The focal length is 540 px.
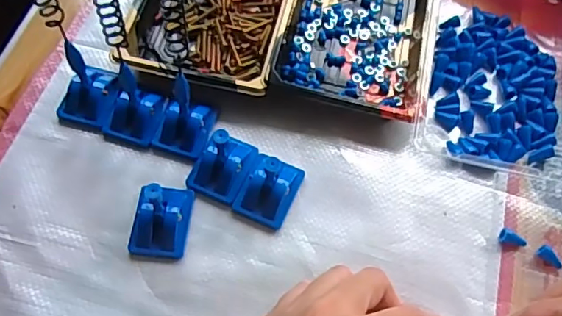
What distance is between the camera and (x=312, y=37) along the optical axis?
40.4 centimetres

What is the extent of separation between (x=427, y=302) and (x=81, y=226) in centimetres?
21.8

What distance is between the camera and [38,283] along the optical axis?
1.033 ft

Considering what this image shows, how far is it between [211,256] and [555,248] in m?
0.218

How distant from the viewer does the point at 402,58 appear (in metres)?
0.404

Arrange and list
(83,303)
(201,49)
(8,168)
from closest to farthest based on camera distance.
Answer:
(83,303)
(8,168)
(201,49)

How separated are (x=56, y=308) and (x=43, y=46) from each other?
0.634 ft

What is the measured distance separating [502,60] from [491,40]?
0.063 ft

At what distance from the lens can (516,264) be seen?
13.22 inches

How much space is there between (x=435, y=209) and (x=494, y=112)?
8.8cm

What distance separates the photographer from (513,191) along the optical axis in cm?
36.1

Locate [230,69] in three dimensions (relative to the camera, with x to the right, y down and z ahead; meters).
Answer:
(-0.037, -0.065, 0.390)

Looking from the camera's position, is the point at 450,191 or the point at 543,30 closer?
the point at 450,191

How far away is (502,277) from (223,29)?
0.844 ft

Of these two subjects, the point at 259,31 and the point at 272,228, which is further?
the point at 259,31

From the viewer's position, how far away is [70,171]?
35.1 cm

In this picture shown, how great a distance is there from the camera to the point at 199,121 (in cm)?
35.6

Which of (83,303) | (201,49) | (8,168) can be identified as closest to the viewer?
(83,303)

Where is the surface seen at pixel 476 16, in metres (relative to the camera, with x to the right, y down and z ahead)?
(0.154, -0.112, 0.423)

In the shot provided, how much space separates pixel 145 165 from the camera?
35.7 centimetres

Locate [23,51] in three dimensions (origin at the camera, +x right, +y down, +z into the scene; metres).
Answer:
(-0.187, -0.078, 0.390)

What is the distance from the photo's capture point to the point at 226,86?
1.195ft

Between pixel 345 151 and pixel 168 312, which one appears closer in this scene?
pixel 168 312
